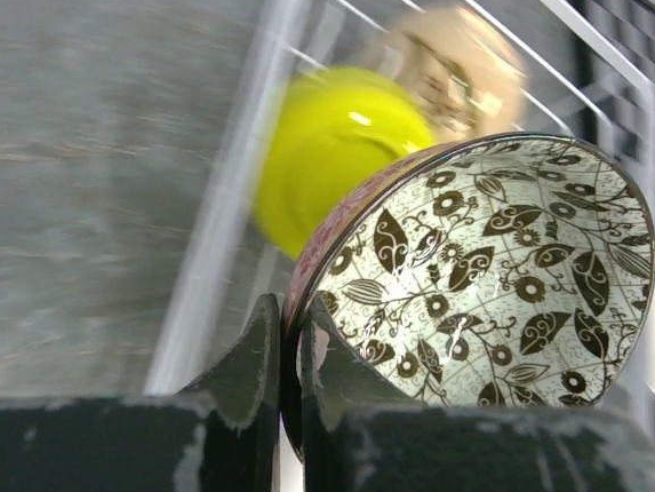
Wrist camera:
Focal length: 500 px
[request] Could you estimate how far the surface at (407, 466) is from the camera (m)? Leave out the unit.
[reply] 0.03
[request] Work out how far the surface at (564, 293) is from the surface at (79, 116). Report lengths in m. Leave out the unit.
[reply] 0.25
[request] How far from the camera would you say the surface at (215, 286) is (m)? Leave out the unit.
[reply] 0.29
[request] Taking 0.08 meters as the threshold, is the surface at (564, 293) beyond it from the camera?
[reply] Yes
[request] The surface at (623, 94) and the surface at (236, 330): which one is nearer to the camera?
[reply] surface at (236, 330)
[request] Need depth of the surface at (225, 148) from the camera. Report lengths in m. Leave out the unit.
[reply] 0.31
[request] Give the depth of the surface at (79, 116) relative to the camera. Report lengths in m. Leave out the unit.
[reply] 0.26
